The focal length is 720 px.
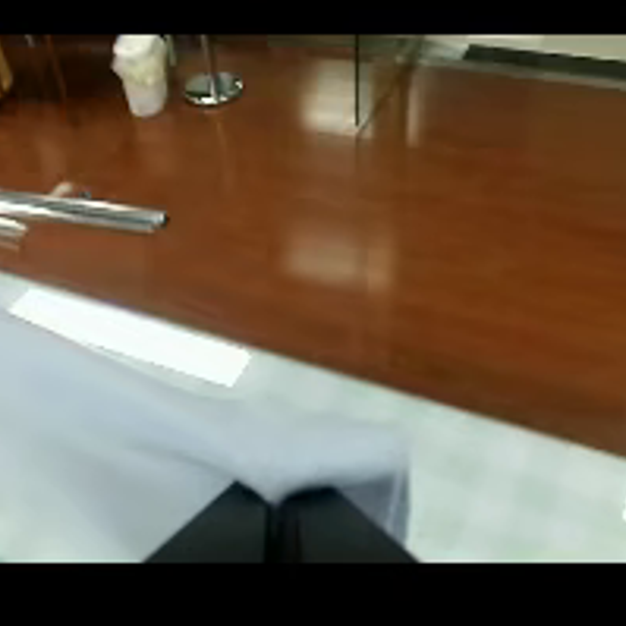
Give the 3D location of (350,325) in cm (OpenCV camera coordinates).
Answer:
(4.7, 1.6, 90.8)

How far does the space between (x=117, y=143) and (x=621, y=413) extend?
2.926ft

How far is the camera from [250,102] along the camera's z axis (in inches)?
50.92

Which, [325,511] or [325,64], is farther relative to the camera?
[325,64]

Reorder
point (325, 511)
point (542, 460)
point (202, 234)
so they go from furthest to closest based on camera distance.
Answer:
point (202, 234) → point (542, 460) → point (325, 511)

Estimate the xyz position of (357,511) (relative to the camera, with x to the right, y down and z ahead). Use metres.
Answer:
(0.010, 0.043, 0.155)

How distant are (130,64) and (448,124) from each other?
1.785 ft

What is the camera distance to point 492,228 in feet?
3.339

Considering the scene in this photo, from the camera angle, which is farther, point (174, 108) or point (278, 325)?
point (174, 108)

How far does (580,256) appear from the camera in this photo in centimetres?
96.9

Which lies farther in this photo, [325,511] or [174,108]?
[174,108]

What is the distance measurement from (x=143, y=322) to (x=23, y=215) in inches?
12.71

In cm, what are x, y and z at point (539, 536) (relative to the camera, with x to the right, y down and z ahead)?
(22.0, 21.8, 70.9)

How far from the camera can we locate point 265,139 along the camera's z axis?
120.6cm

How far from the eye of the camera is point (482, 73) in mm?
1299

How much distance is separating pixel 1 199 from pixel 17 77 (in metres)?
0.439

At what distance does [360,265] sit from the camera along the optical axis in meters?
0.983

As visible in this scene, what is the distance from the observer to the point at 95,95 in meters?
1.347

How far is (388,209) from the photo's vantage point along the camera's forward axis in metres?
1.062

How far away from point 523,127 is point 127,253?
654mm

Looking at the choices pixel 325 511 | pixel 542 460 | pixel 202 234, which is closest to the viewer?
pixel 325 511

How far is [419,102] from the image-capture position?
125.4 cm

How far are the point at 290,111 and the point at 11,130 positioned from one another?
1.658 feet
